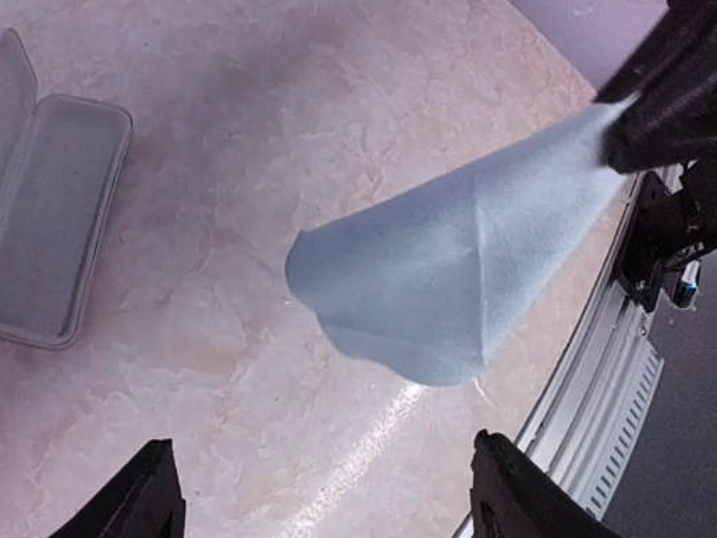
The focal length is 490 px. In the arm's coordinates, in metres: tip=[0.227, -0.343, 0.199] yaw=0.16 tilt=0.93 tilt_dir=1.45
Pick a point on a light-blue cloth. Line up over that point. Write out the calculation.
Light-blue cloth: pixel (416, 282)
Where the gripper would land: (209, 440)
Error right in the image ≈ 0.037 m
Error up in the image ≈ 0.049 m
Image right, in the arm's axes = (cos(yaw), sin(yaw)) = (cos(0.16), sin(0.16)) = (0.987, 0.159)
Image up, in the arm's axes = (-sin(yaw), cos(yaw)) = (-0.159, 0.987)
Move = error right × image right + error up × image up = 0.037 × (0.987, 0.159) + 0.049 × (-0.159, 0.987) = (0.029, 0.054) m
Goal = tip + move = (0.227, -0.343) + (0.029, 0.054) = (0.256, -0.289) m
Distance to move = √(0.029² + 0.054²) = 0.061 m
Already lined up (within 0.02 m)? 0.061 ≥ 0.02, so no
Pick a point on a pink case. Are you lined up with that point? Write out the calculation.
Pink case: pixel (10, 194)
Where the gripper would land: (209, 440)
Error right in the image ≈ -0.140 m
Error up in the image ≈ 0.138 m
Image right, in the arm's axes = (cos(yaw), sin(yaw)) = (cos(0.16), sin(0.16)) = (0.987, 0.159)
Image up, in the arm's axes = (-sin(yaw), cos(yaw)) = (-0.159, 0.987)
Move = error right × image right + error up × image up = -0.140 × (0.987, 0.159) + 0.138 × (-0.159, 0.987) = (-0.160, 0.114) m
Goal = tip + move = (0.227, -0.343) + (-0.160, 0.114) = (0.067, -0.229) m
Distance to move = √((-0.160)² + 0.114²) = 0.196 m
Lined up (within 0.02 m)? 0.196 ≥ 0.02, so no
